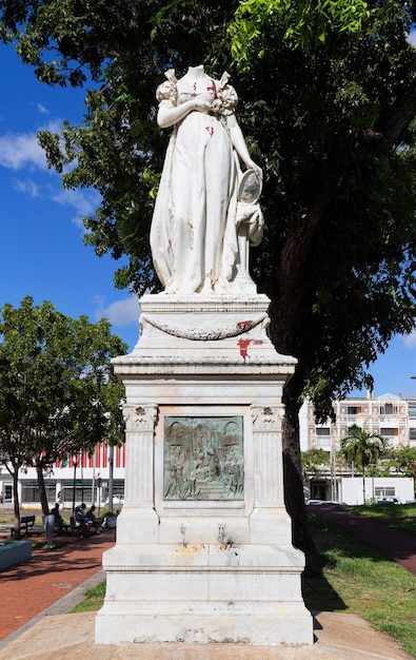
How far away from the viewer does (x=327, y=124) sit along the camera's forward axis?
411 inches

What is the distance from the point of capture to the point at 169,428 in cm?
629

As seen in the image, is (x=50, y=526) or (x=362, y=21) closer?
(x=362, y=21)

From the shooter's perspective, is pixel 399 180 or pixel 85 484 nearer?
pixel 399 180

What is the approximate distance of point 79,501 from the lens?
2344 inches

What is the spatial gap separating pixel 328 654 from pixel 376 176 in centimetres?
791

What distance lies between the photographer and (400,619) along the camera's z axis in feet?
27.8

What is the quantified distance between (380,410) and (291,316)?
5880cm

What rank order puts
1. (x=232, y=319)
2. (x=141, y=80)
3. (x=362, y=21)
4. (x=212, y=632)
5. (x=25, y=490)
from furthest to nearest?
(x=25, y=490) > (x=141, y=80) > (x=362, y=21) > (x=232, y=319) > (x=212, y=632)

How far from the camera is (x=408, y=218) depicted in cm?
1205

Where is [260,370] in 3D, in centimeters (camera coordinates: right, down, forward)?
(47, 36, 625)

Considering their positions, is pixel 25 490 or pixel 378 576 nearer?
pixel 378 576

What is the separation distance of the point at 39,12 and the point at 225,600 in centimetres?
1067

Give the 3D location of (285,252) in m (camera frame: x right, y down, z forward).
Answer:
(1.36, -1.35, 12.09)

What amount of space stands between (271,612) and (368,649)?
35.2 inches

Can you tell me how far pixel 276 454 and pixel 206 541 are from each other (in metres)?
0.97

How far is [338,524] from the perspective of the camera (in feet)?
79.1

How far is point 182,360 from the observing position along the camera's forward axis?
6277mm

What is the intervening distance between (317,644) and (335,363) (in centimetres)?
929

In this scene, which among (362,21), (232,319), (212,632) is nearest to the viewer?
(212,632)

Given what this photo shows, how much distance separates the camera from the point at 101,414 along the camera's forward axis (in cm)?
2498

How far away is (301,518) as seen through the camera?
12312 millimetres

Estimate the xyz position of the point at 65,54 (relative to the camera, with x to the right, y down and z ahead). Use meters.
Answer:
(-2.62, -5.07, 12.80)
